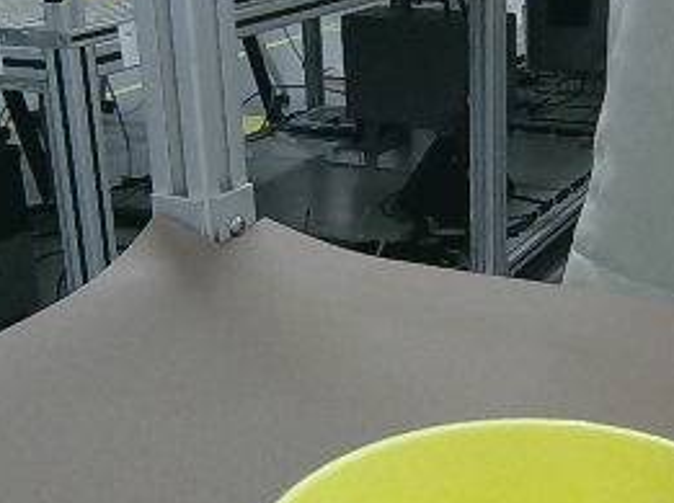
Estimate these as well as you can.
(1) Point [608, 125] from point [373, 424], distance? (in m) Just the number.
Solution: 0.704
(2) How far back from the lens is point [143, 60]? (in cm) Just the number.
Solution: 51.5
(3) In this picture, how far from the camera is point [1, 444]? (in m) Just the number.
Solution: 0.394
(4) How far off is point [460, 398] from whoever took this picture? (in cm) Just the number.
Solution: 40.2
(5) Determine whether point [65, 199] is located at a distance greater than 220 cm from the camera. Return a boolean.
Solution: False
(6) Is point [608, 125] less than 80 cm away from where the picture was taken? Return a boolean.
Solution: False
